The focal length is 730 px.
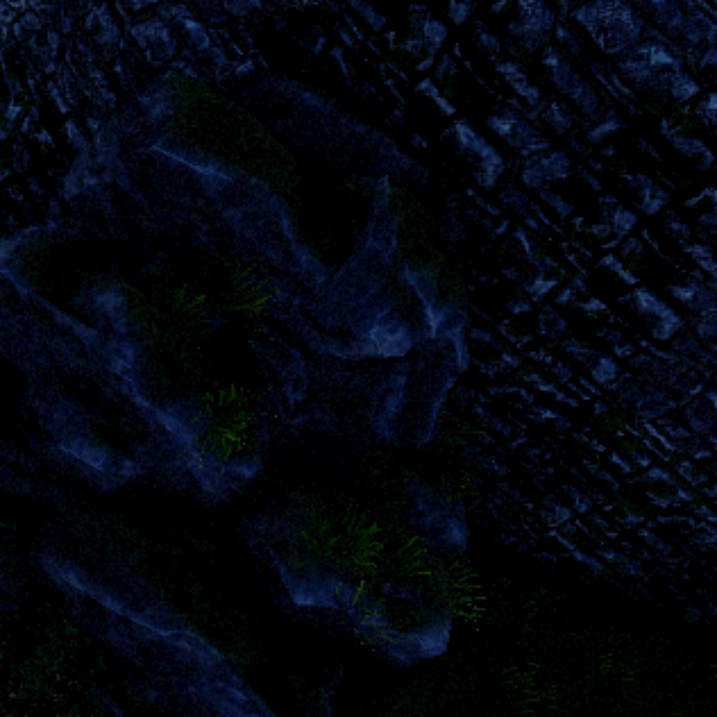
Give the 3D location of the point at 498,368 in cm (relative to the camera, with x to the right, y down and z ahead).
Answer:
(179, 12, 993)

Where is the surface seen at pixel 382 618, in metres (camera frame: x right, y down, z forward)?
(0.24, 3.14, 9.05)

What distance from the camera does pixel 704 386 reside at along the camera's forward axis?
9.89m

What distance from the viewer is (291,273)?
7.34 meters

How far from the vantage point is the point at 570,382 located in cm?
1003

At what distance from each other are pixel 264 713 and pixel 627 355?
6330mm

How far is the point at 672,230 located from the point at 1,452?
8171 mm

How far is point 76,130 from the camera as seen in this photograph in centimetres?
868

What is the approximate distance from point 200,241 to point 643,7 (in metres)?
4.80

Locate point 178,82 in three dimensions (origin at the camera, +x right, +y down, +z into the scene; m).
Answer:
(-1.84, -2.79, 7.06)

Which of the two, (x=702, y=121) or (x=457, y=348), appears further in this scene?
(x=457, y=348)

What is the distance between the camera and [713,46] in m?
7.32

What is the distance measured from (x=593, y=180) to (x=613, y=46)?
1.42 m

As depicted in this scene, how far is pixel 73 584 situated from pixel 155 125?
547 centimetres

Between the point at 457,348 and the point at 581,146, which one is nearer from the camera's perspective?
the point at 581,146

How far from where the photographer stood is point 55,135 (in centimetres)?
899

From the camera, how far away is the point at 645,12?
23.2 feet

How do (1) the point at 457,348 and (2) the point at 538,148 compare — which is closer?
(2) the point at 538,148

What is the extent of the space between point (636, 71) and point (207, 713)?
29.4 ft

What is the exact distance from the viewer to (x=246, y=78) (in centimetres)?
796

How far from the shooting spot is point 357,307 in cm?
745
